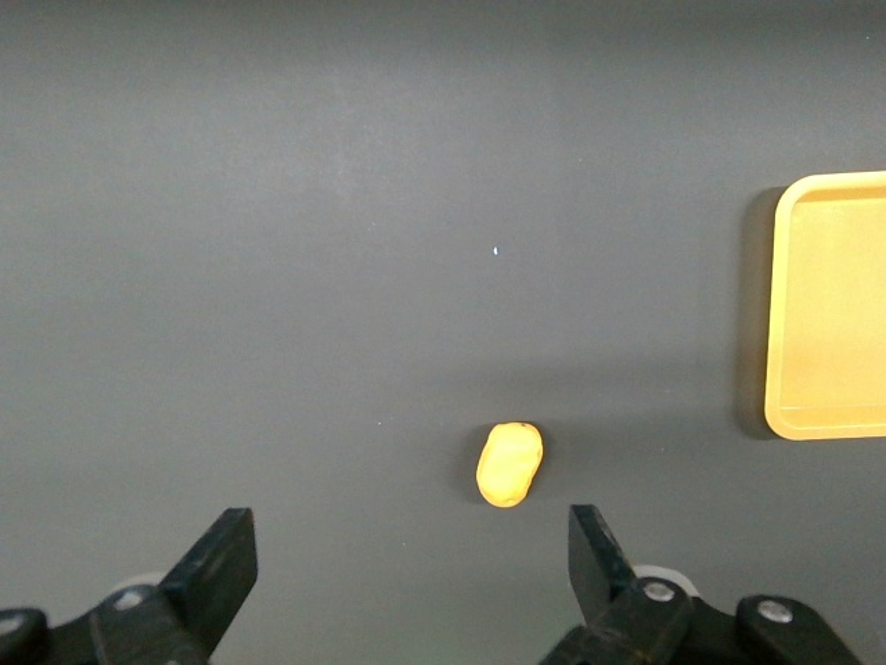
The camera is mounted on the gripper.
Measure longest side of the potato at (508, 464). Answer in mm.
approx. 91 mm
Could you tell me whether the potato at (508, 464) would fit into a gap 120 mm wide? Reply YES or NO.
YES
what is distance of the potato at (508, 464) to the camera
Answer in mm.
approx. 540 mm
